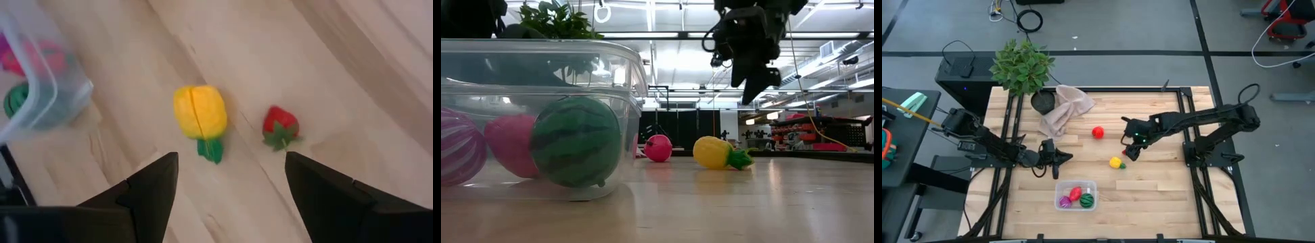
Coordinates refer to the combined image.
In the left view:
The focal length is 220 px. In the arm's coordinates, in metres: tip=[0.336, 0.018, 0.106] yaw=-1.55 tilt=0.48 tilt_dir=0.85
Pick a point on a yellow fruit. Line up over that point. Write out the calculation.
Yellow fruit: pixel (200, 113)
Going straight down, the gripper lands at: (264, 140)
Error right in the image ~ -0.053 m
Error up in the image ~ 0.023 m
Image right, in the arm's axes = (cos(yaw), sin(yaw)) = (cos(-1.55), sin(-1.55)) = (0.021, -1.000)
Image up, in the arm's axes = (-sin(yaw), cos(yaw)) = (1.000, 0.021)
Move = error right * image right + error up * image up = -0.053 * (0.021, -1.000) + 0.023 * (1.000, 0.021) = (0.022, 0.053) m
Goal = tip + move = (0.336, 0.018) + (0.022, 0.053) = (0.358, 0.071) m
Length of the move = sqrt(0.022**2 + 0.053**2) = 0.057 m
Lined up before the move (within 0.02 m)? 0.057 >= 0.02, so no
